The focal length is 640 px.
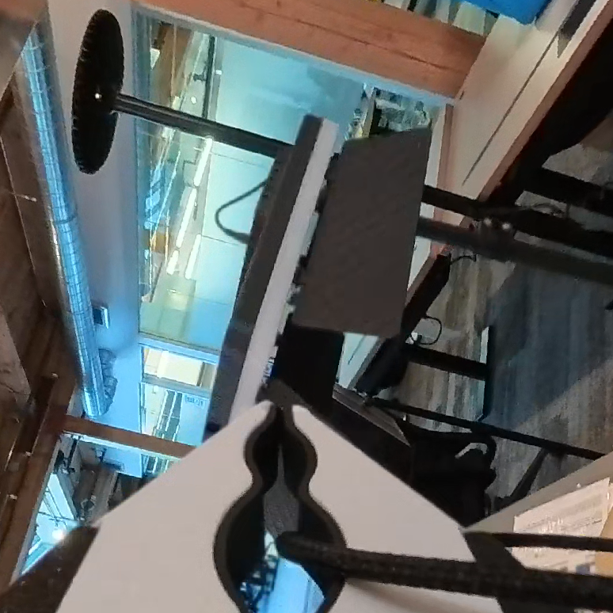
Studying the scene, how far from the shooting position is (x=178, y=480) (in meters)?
0.101

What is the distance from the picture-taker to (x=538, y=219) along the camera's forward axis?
7.195ft

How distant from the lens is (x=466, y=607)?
0.250 feet

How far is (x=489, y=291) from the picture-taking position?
155.55 inches

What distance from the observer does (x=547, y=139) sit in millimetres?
2010

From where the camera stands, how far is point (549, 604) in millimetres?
74

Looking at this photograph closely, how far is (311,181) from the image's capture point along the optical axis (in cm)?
53.1
